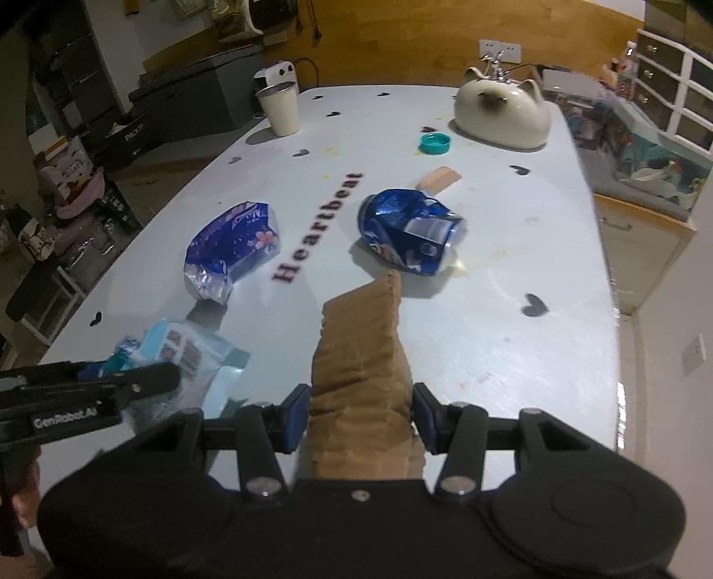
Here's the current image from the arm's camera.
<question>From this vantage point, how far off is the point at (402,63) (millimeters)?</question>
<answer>1145</answer>
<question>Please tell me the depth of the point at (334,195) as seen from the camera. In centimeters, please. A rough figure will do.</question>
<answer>44</answer>
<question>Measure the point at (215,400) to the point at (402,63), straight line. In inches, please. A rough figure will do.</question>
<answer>59</answer>
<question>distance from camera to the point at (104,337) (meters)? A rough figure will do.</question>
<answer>0.35</answer>
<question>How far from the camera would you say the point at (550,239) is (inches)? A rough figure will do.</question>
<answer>13</answer>
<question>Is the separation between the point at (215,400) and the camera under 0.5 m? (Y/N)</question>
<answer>Y</answer>
